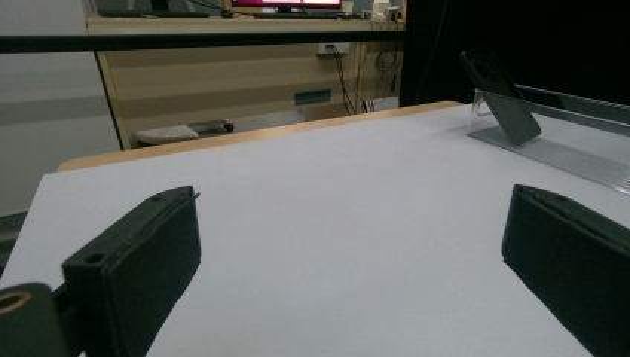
depth of the point at (118, 104) About 1276mm
If I'm looking through this camera, how far away is the point at (543, 342)? About 193mm
Distance from camera to the point at (305, 195): does it exceed 440mm? No
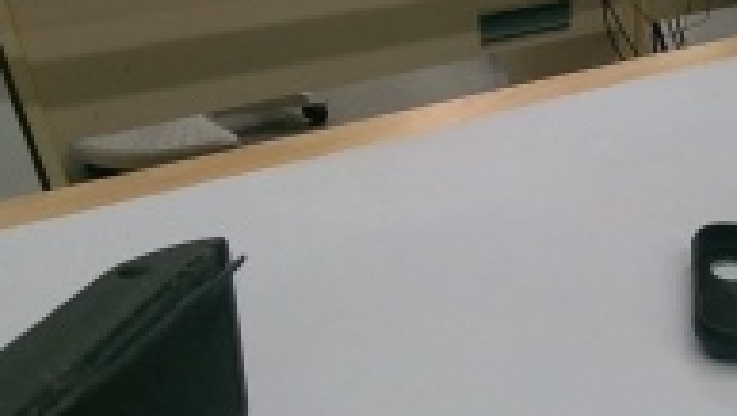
depth of the point at (589, 66) About 1788mm
If I'm looking through this camera, how far away is the point at (105, 20)? About 1422mm
Distance from camera to the point at (486, 43): does it exceed 4000mm? No
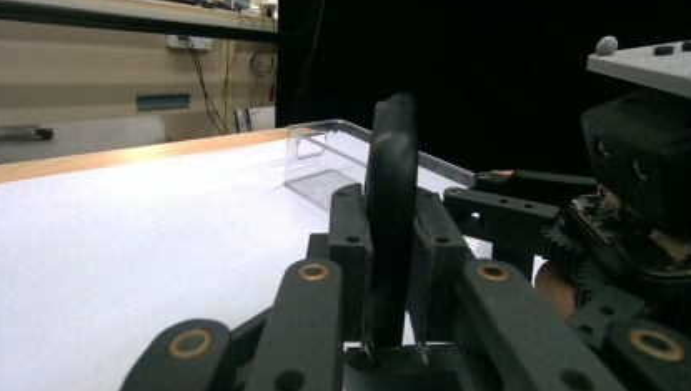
depth of the point at (352, 65) About 1569mm
If I'm looking through this camera, how far away is the point at (140, 112)? About 1409mm
Distance from camera to the point at (243, 84): does it exceed 900mm? Yes
